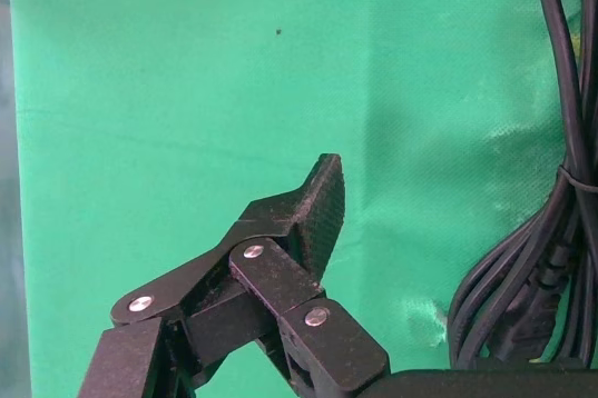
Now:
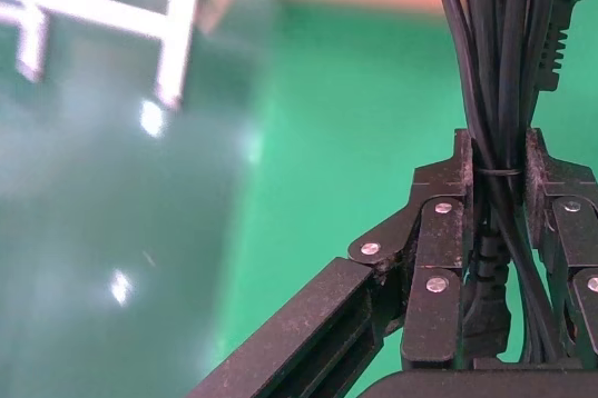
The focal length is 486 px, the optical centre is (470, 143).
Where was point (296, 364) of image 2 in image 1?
on the gripper
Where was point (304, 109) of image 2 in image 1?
out of view
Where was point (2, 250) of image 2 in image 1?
out of view
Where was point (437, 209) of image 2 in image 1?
on the gripper
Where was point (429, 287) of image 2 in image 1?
on the gripper
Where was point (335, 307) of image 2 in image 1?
on the gripper
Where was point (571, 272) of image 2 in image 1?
on the gripper
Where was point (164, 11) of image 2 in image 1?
out of view
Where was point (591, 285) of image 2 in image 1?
on the gripper
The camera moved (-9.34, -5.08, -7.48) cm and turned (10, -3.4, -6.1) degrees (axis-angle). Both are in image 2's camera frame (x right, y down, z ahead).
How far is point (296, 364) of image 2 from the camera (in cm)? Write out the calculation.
In image 1: it moves with the camera, so can't triangulate
Depth ≈ 8.0 cm
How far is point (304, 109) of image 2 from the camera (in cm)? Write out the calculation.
In image 1: out of view, so can't triangulate
Depth ≈ 38.9 cm
